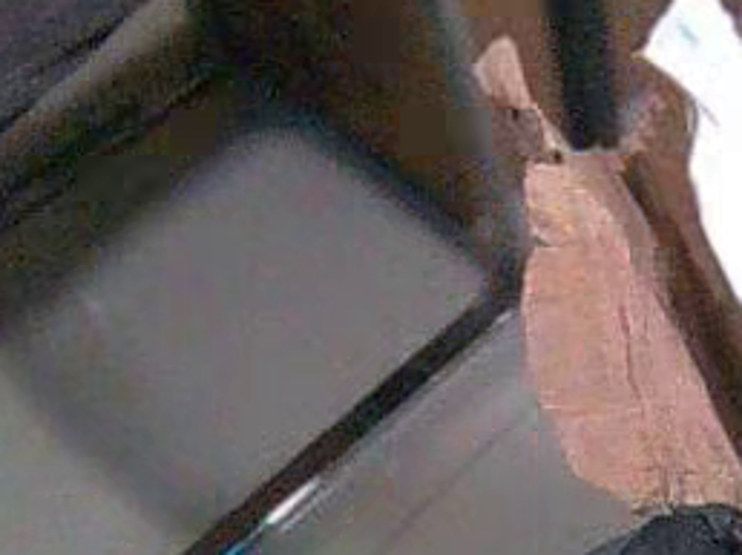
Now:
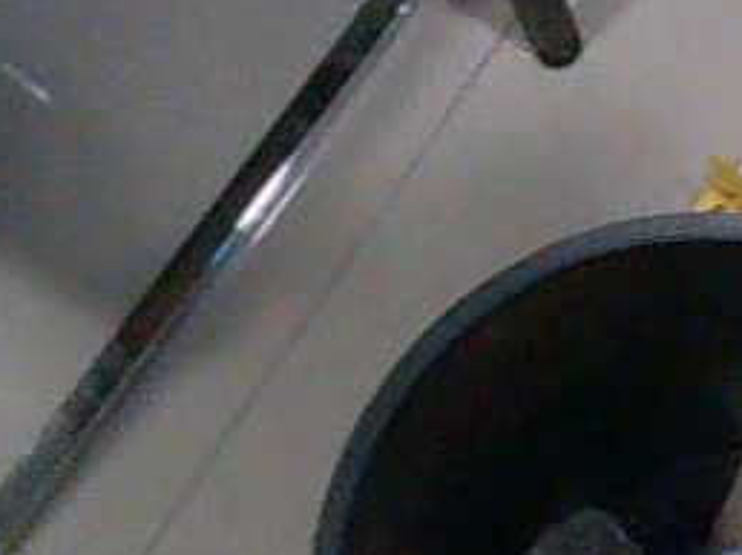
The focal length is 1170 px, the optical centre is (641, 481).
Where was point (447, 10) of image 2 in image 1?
hidden
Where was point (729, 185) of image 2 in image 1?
out of view
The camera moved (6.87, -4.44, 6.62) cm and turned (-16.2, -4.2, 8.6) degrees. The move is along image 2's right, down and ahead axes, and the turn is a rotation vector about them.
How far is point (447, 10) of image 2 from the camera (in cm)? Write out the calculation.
Same point in image 1: hidden, so can't triangulate
Estimated depth ≈ 68.7 cm
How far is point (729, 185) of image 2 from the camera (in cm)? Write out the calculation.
Same point in image 1: out of view, so can't triangulate
Estimated depth ≈ 62.4 cm
